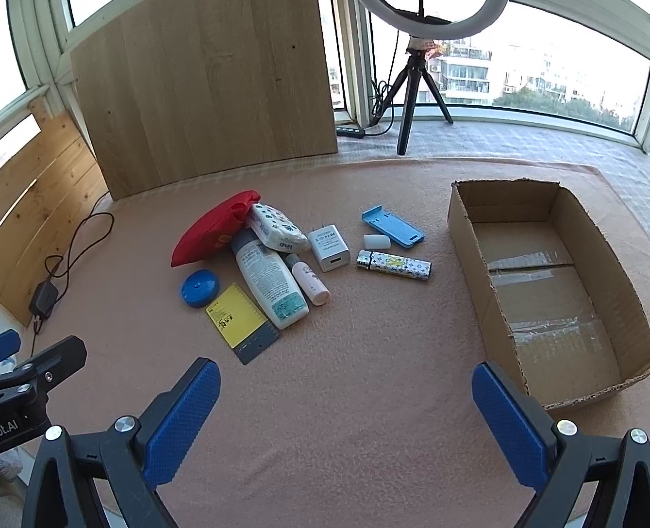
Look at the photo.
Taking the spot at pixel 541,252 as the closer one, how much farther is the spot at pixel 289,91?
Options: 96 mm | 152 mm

152 mm

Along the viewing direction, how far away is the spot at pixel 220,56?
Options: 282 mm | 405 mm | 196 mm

405 mm

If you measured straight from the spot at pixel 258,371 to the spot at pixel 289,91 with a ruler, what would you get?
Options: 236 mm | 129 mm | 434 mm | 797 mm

434 mm

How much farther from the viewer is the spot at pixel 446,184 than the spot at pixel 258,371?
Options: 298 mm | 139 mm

139 mm

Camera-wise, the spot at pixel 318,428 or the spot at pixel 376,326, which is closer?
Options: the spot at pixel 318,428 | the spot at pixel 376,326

the spot at pixel 318,428

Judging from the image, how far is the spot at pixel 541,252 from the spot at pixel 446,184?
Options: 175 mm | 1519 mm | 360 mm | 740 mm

175 mm

